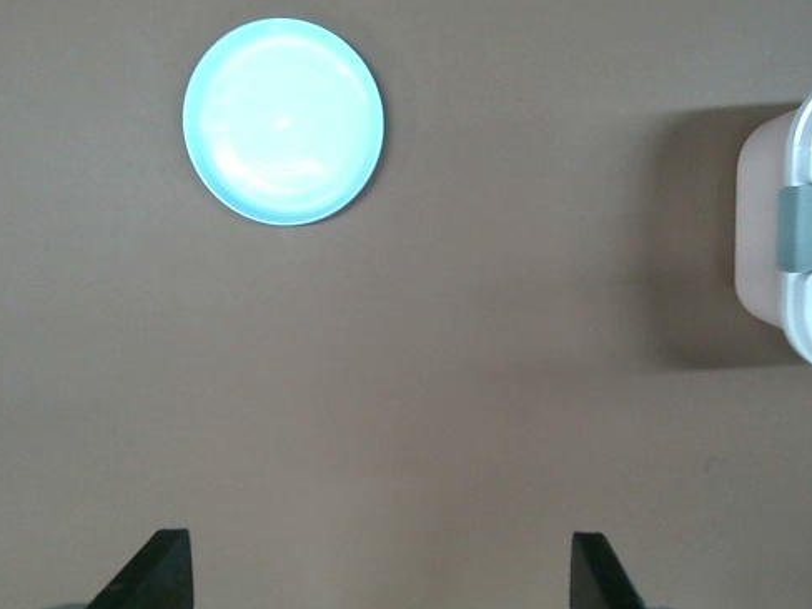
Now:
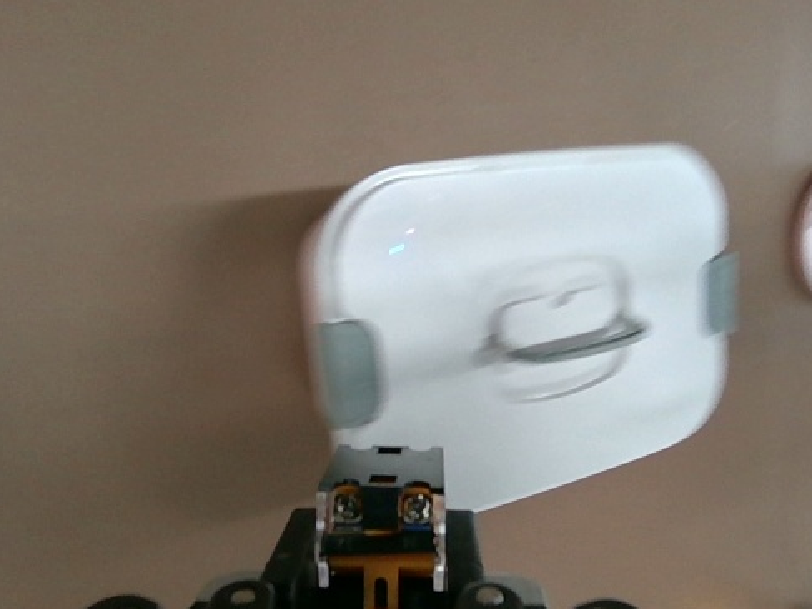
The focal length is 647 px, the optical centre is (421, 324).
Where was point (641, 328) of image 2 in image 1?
out of view
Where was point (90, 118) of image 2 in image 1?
[597, 44]
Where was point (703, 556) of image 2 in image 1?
out of view
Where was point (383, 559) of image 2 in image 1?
moved
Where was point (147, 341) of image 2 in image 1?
[609, 216]
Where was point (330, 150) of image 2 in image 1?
[774, 71]
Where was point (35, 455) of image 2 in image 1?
[522, 290]
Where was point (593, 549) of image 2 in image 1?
out of view
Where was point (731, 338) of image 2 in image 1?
out of view
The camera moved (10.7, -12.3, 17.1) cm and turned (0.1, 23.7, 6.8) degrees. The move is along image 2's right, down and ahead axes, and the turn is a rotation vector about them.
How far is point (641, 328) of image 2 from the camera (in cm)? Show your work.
Same point in image 1: out of view, so can't triangulate
Depth by eye ≈ 48.1 cm
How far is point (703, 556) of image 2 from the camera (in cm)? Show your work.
Same point in image 1: out of view, so can't triangulate
Depth by eye ≈ 78.8 cm
